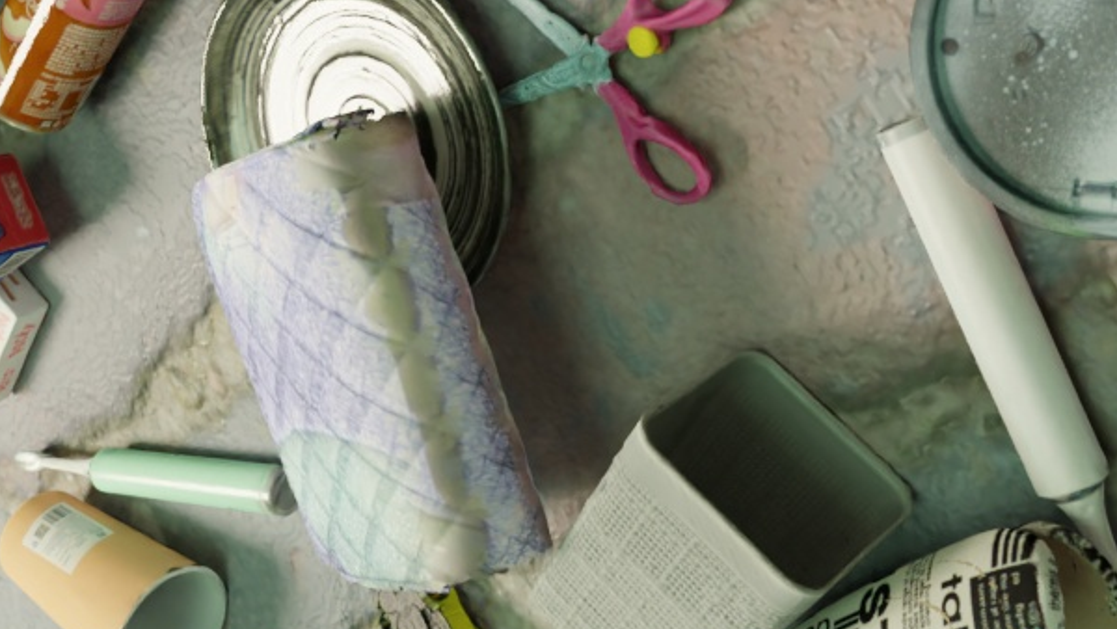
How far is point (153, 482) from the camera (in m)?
0.921
